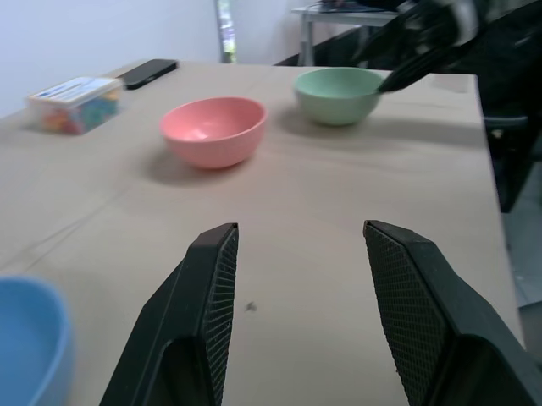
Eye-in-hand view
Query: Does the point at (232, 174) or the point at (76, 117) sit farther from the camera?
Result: the point at (76, 117)
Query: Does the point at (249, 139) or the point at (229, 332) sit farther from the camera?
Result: the point at (249, 139)
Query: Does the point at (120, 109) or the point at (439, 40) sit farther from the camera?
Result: the point at (120, 109)
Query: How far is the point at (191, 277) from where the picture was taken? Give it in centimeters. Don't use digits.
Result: seven centimetres
